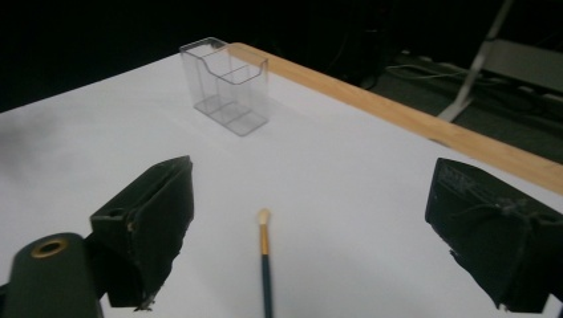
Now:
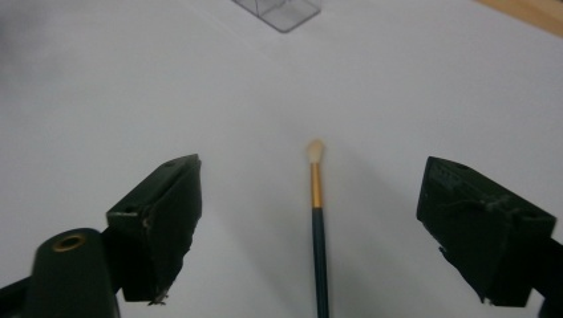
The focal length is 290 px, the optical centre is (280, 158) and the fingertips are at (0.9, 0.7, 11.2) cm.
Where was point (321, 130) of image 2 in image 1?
[269, 201]
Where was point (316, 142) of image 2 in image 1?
[264, 210]
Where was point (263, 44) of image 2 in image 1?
[226, 144]
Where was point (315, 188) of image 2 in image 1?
[263, 242]
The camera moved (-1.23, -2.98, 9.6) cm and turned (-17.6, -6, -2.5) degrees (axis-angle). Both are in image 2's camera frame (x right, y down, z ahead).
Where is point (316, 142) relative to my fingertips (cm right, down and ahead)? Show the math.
In image 1: (264, 210)
Lens distortion: small
With the camera's turn undone = (264, 210) rotated by (17.6, 6, 2.5) degrees = (294, 120)
Disparity in x = 294 - 316 = -22 px
Pixels from centre = 294 - 280 = 14 px
Depth = (focal length × move right - pixels from centre × move ahead) / disparity = (290 × (-1.23) - 14 × 9.6) / (-22) = (-356.7 - 134.4) / (-22) = -491.1 / (-22) = 22.3 cm
Right of the camera = (x - centre x) × depth / focal length = (316 - 280) × 22.3 / 290 = 2.8 cm
Down from the camera = (y - centre y) × depth / focal length = (142 - 158) × 22.3 / 290 = -1.2 cm
Offset = (right, down, depth) - fingertips = (2.8, -1.2, 22.3) - (0.9, 0.7, 11.2) = (1.9, -1.9, 11.1) cm
Between the fingers? no
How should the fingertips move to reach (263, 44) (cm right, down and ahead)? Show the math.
In image 1: (226, 144)
Lens distortion: small
With the camera's turn undone = (226, 144) rotated by (17.6, 6, 2.5) degrees = (257, 49)
Disparity in x = 257 - 263 = -6 px, too small to triangulate
Estimated depth ≈ 29.5 cm
Right of the camera = (x - centre x) × depth / focal length = (263 - 280) × 29.5 / 290 = -1.7 cm
Down from the camera = (y - centre y) × depth / focal length = (44 - 158) × 29.5 / 290 = -11.6 cm
Offset = (right, down, depth) - fingertips = (-1.7, -11.6, 29.5) - (0.9, 0.7, 11.2) = (-2.6, -12.3, 18.3) cm
Between the fingers? no
